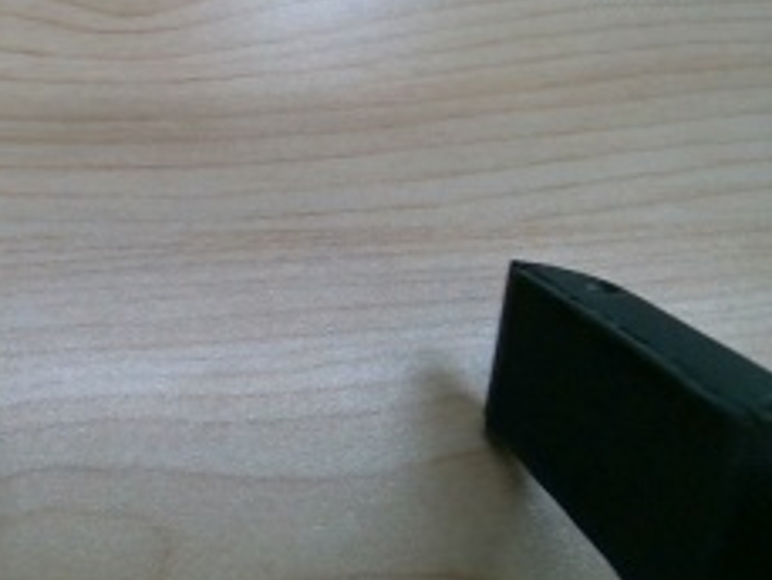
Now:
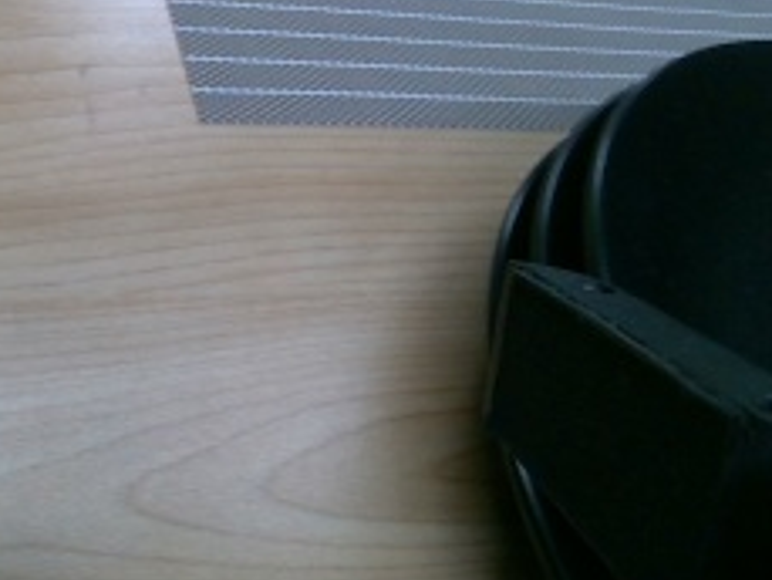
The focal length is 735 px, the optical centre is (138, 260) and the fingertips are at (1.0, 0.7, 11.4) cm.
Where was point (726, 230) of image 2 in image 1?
out of view
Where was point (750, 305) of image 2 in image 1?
out of view
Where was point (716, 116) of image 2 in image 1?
out of view
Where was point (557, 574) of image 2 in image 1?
out of view
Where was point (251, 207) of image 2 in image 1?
[685, 100]
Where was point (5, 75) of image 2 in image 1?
out of view
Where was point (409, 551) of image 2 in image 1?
out of view
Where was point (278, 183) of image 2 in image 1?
[720, 66]
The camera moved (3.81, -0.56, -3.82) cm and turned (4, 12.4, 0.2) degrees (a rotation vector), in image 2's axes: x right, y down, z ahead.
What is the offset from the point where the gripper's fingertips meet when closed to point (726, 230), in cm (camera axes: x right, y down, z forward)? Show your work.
Match in image 1: out of view, so can't triangulate
Depth by eye ~ 16.5 cm
Right of the camera ~ 13.4 cm
Down from the camera ~ -0.7 cm
Offset = (right, down, depth) - fingertips = (13.4, -0.7, 16.5) - (1.0, 0.7, 11.4) = (12.4, -1.4, 5.1) cm
Between the fingers? no
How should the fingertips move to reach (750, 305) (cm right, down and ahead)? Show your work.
Match in image 1: out of view, so can't triangulate
Depth by eye ~ 16.3 cm
Right of the camera = (x - centre x) * depth / focal length = (750 - 138) * 16.3 / 735 = 13.6 cm
Down from the camera = (y - centre y) * depth / focal length = (305 - 260) * 16.3 / 735 = 1.0 cm
Offset = (right, down, depth) - fingertips = (13.6, 1.0, 16.3) - (1.0, 0.7, 11.4) = (12.6, 0.3, 4.9) cm
Between the fingers? no
